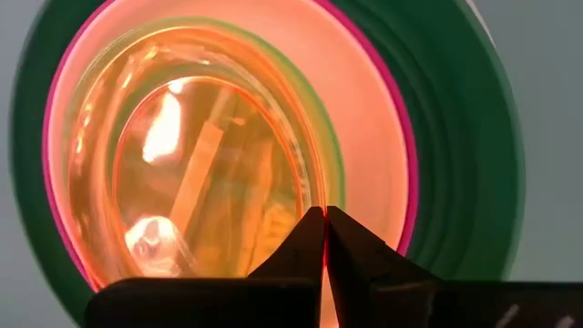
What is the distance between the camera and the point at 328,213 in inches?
3.86

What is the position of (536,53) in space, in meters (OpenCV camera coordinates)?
(0.107, -0.050, 0.129)

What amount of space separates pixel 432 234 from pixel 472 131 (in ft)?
0.159

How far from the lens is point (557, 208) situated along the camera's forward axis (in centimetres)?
13.8

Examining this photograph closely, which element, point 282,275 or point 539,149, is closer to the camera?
point 282,275

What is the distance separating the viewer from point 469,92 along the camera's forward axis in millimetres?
119

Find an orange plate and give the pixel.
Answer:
(209, 182)

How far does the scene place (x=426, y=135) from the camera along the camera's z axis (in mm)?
127

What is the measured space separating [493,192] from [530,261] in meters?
0.055

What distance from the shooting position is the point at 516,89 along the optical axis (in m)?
0.133

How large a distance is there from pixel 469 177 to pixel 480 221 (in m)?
0.020

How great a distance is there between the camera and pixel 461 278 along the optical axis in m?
0.132

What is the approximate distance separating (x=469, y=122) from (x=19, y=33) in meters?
0.263

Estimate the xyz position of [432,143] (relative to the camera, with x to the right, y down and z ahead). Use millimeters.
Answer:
(60, -10, 127)

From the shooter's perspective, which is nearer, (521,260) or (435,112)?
(435,112)

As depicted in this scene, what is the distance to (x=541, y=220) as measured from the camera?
0.140 m

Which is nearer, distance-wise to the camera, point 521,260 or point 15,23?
point 521,260

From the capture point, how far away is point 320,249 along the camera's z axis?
0.235 feet
